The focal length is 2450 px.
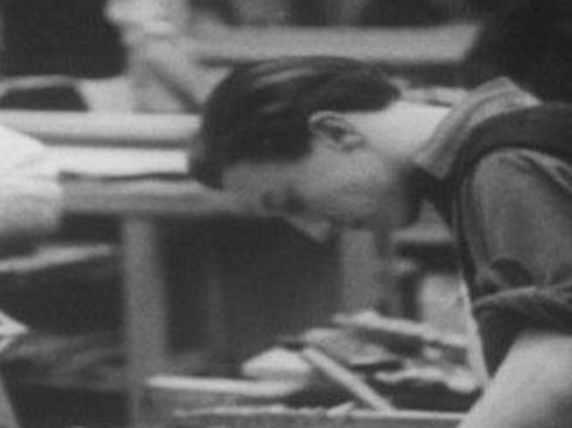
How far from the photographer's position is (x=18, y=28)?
744 centimetres

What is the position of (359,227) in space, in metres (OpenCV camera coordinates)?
(0.09, 0.02, 2.96)

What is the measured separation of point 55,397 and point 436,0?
21.5ft

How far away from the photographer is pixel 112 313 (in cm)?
670

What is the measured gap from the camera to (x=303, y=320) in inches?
261

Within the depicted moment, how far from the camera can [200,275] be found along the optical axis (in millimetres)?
6578

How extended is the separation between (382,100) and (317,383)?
5.12 feet

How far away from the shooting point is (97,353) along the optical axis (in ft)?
21.6

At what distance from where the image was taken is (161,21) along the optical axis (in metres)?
7.39

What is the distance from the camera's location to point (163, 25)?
7.37m

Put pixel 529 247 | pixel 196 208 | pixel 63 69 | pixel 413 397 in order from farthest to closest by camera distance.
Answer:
pixel 63 69 → pixel 196 208 → pixel 413 397 → pixel 529 247

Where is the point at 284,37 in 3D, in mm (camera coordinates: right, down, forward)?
(-9, -822, 11466)

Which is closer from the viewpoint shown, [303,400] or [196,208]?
[303,400]

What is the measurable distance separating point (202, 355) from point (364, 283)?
1.57 feet

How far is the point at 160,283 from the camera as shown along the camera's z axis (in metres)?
6.37

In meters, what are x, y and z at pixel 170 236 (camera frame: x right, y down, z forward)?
(-0.31, 0.06, 6.49)

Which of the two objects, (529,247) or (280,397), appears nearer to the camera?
(529,247)

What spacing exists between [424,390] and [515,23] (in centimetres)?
156

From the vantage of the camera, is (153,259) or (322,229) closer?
(322,229)

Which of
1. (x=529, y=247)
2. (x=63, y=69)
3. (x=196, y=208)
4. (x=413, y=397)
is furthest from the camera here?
(x=63, y=69)

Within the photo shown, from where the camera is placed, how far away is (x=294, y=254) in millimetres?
6607

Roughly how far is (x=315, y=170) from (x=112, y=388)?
3755 mm

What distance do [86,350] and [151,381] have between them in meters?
1.74
